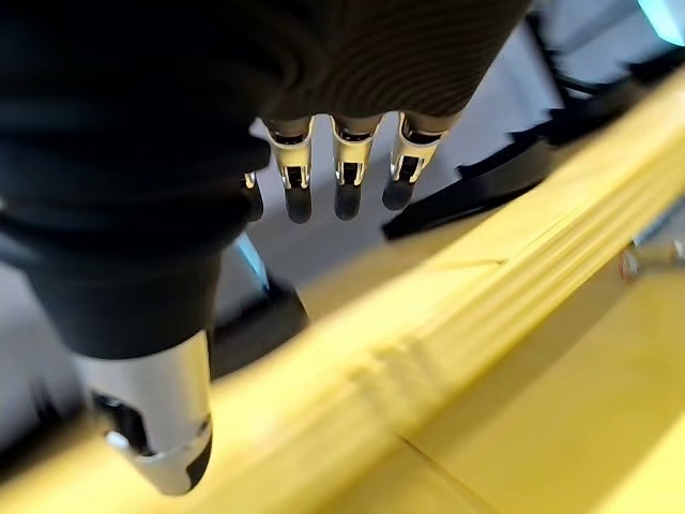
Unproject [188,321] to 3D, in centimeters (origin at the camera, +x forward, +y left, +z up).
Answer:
(6.3, 2.6, -0.9)

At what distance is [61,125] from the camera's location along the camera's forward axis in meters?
0.041

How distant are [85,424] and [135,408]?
0.197 metres

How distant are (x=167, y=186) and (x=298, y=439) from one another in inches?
5.73

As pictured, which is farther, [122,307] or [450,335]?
[450,335]

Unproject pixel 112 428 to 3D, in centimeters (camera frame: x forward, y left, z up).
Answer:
(6.9, 4.3, -3.2)

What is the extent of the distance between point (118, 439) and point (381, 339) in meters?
0.132

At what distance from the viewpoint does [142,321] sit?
0.058 metres

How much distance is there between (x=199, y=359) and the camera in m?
0.071

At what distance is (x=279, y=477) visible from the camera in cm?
15.8

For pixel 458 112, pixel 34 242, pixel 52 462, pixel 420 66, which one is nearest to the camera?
pixel 34 242

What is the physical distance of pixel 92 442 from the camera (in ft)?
0.592

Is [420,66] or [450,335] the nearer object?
[420,66]

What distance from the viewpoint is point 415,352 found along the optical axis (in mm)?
178

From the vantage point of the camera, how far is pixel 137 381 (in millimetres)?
65

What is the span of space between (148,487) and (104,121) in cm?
16.4

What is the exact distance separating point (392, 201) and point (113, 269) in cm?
15.3

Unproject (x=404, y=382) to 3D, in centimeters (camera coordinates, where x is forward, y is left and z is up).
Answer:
(17.8, -4.1, -5.7)

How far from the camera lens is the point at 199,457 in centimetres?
8.3

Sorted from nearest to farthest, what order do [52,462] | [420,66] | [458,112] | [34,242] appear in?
[34,242] < [420,66] < [458,112] < [52,462]

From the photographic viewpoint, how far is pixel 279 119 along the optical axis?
9.2 centimetres

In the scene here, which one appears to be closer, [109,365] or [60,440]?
[109,365]
